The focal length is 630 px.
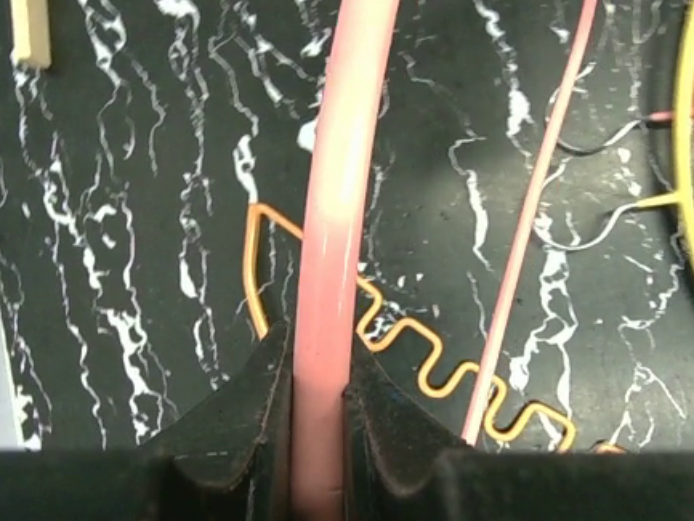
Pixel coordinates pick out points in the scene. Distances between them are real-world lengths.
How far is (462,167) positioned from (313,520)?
31.5cm

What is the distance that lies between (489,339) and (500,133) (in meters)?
0.128

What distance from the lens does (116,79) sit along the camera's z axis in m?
0.434

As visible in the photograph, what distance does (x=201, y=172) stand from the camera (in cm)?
42.5

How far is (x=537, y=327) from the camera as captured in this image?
0.392m

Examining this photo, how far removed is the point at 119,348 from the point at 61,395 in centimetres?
5.8

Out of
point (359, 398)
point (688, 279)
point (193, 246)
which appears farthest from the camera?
point (193, 246)

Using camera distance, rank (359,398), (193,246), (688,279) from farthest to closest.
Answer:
(193,246), (688,279), (359,398)

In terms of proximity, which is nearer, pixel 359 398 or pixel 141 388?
pixel 359 398

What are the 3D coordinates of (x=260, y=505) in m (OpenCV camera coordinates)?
(-0.011, 0.030, 0.076)

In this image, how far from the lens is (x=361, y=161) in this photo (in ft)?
0.356

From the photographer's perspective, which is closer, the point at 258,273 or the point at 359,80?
the point at 359,80

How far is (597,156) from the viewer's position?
385 millimetres

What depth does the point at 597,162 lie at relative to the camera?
1.263 feet

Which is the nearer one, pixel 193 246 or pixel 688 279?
pixel 688 279

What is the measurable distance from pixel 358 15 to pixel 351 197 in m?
0.031

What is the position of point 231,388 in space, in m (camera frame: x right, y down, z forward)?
(-0.019, 0.021, 0.102)

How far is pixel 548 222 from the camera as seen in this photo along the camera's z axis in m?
0.390

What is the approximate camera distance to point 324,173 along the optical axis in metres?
0.108

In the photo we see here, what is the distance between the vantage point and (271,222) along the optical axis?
417 mm

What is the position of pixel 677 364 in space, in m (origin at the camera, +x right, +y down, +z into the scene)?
(0.197, 0.062, 0.379)

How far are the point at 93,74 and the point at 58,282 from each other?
150mm

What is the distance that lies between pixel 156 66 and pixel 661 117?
1.060ft
